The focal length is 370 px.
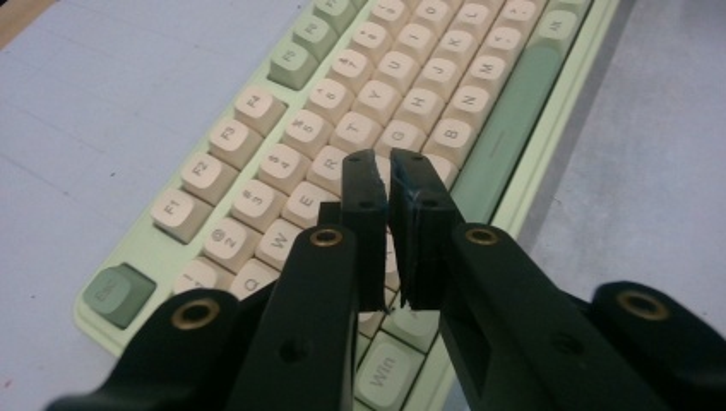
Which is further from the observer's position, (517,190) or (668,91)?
(668,91)

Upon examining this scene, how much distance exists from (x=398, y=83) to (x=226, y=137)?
0.078 metres

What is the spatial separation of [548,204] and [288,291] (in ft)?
0.452

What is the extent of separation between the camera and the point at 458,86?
168 millimetres

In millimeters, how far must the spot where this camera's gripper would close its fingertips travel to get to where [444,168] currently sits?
47

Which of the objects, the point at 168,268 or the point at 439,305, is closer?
the point at 439,305

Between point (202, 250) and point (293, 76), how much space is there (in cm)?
8.7

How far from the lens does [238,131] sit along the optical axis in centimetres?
15.9

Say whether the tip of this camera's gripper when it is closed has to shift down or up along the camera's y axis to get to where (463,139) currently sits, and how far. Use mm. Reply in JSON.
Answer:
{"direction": "up", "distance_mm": 22}

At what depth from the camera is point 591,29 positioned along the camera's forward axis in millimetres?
173

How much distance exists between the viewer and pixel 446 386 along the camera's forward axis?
0.123 m

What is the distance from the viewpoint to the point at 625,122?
0.567 feet

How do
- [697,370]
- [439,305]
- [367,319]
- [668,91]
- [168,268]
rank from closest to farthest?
[697,370] → [439,305] → [367,319] → [168,268] → [668,91]

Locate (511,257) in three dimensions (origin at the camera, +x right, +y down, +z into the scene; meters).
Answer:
(0.028, 0.010, 0.072)

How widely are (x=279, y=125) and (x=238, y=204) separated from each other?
0.043m

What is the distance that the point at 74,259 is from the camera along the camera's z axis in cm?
19.0

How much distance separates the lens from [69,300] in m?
0.181

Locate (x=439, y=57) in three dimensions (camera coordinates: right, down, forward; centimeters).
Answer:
(3.5, -6.9, 17.2)

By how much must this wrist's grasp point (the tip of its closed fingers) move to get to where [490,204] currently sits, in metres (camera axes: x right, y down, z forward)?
(0.043, 0.004, 0.032)

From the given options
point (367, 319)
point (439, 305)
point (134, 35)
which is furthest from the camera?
point (134, 35)

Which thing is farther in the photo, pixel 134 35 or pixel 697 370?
pixel 134 35

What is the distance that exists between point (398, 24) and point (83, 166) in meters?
0.196

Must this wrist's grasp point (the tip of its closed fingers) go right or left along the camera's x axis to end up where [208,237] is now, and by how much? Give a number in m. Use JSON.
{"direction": "left", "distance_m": 0.064}

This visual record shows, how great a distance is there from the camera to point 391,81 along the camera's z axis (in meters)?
0.167

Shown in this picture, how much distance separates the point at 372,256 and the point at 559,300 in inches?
1.52

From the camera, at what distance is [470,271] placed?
69 millimetres

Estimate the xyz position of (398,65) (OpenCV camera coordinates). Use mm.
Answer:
(16, -64, 168)
